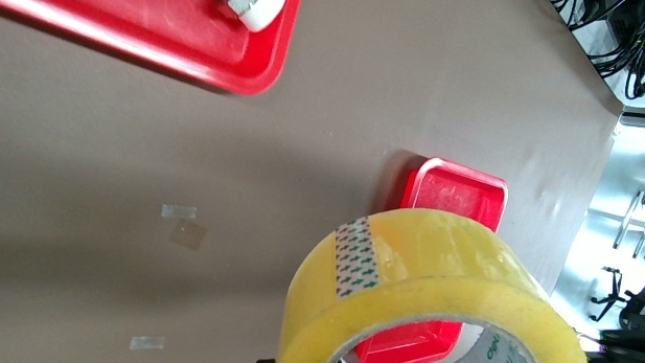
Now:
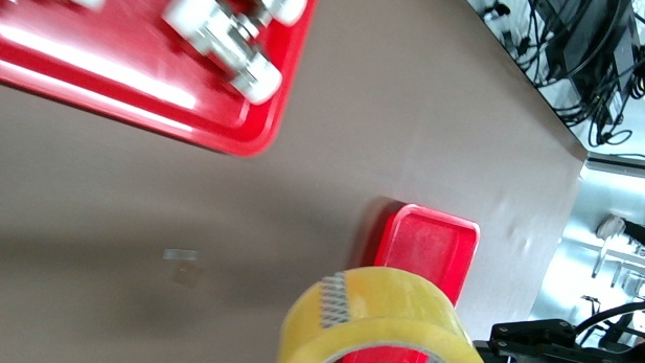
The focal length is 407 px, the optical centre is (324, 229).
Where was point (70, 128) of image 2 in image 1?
[39, 57]
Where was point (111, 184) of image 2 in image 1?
[94, 128]
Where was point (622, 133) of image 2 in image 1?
out of view
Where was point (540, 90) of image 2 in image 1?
[575, 33]
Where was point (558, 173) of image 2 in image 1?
[591, 128]
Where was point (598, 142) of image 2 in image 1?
[635, 94]
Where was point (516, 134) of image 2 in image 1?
[548, 83]
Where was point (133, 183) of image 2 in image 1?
[120, 127]
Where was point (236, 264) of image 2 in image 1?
[244, 223]
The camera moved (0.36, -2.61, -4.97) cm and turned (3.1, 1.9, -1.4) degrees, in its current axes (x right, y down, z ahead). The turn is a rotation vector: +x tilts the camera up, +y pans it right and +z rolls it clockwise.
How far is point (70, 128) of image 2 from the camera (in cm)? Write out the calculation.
Match in image 1: (39, 57)
Lens distortion: small
Corrected for the turn = (39, 57) rotated by (-3.1, -1.9, 1.4) degrees = (29, 72)
Disparity in y = 72 - 128 = -56 px
Pixels from centre = 72 - 229 = -157 px
Depth = (focal length * move down - pixels from centre * move ahead) / disparity = (407 * (-2.61) - (-157) * (-4.97)) / (-56) = (-1062.27 - 780.29) / (-56) = -1842.56 / (-56) = 32.9 cm
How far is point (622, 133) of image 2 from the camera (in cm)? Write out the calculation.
Match in image 1: out of view, so can't triangulate
Depth ~ 111.3 cm
